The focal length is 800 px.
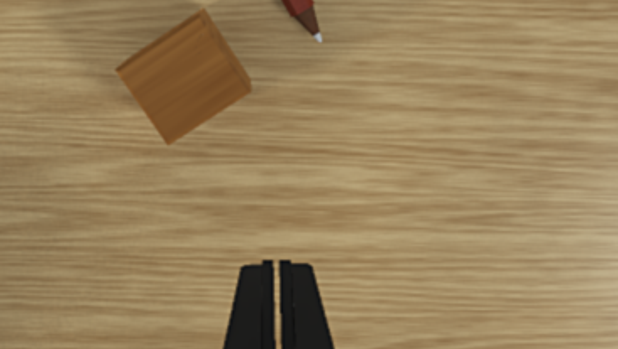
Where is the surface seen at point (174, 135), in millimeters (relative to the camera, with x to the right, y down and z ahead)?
(-39, -11, 232)

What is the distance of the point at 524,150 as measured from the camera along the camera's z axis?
0.883 feet

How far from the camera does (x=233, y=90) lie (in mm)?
230

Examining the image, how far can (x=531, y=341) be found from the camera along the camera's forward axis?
0.288 meters

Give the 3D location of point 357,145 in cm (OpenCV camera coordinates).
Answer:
(1.6, -0.9, 26.4)

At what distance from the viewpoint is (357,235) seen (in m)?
0.272

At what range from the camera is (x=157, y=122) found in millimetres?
231

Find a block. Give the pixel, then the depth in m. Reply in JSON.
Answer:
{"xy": [186, 76], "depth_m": 0.228}

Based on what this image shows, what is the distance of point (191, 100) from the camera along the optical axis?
23.0 centimetres

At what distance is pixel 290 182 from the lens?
0.266 meters

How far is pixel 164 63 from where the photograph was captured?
0.742ft
